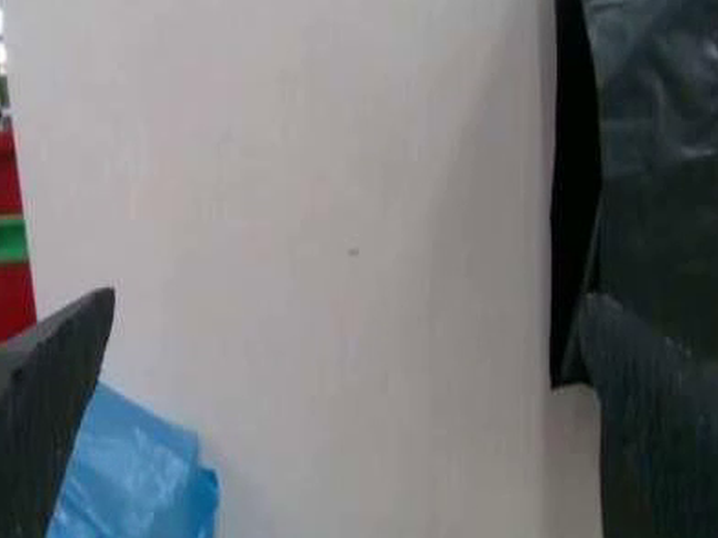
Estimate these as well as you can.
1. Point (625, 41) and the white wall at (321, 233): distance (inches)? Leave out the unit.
8.9
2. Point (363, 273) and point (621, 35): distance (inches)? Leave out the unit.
8.4
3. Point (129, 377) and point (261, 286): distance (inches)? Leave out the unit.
5.1
